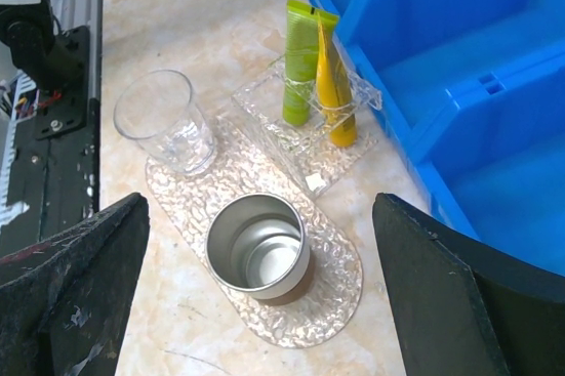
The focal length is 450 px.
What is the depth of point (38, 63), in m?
0.545
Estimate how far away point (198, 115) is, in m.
0.434
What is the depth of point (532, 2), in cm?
47.7
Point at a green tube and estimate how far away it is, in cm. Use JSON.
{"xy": [303, 38], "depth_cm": 37.8}
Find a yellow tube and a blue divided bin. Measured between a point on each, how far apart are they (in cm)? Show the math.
Yellow tube: at (333, 82), depth ≈ 36.8 cm
Blue divided bin: at (563, 166), depth ≈ 38.7 cm
Difference across the image ≈ 21.7 cm
Depth difference = 38.7 − 36.8 = 1.9 cm
Distance = √(difference across the image² + depth difference²) = √(21.7² + 1.9²) = 21.8 cm
